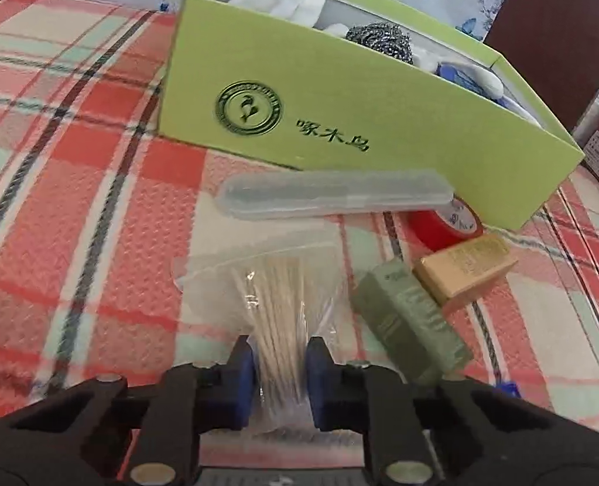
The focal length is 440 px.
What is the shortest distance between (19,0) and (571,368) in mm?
543

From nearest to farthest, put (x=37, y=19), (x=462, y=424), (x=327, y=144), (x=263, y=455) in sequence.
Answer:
(x=462, y=424) → (x=263, y=455) → (x=327, y=144) → (x=37, y=19)

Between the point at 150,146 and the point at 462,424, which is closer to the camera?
the point at 462,424

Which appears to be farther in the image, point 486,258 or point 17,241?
point 486,258

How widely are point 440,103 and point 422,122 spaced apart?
0.016 metres

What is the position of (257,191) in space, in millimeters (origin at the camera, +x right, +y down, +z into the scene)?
(-22, -27, 224)

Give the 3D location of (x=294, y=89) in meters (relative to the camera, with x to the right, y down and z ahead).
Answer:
(-0.002, -0.079, 0.215)

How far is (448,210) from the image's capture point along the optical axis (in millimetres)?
259

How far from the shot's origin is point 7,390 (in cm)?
11.7

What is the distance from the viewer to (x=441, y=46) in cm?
34.9

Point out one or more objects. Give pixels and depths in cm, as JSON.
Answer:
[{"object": "lime-green cardboard box", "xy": [345, 103], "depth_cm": 22.3}]

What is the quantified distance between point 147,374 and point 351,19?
0.313 metres

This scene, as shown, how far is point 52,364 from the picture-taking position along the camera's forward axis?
131 millimetres

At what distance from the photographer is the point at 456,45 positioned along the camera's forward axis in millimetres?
349

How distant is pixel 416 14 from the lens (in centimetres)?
32.8

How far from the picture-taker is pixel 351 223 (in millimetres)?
242

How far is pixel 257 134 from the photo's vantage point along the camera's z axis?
235 mm

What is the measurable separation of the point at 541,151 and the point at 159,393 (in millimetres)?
269
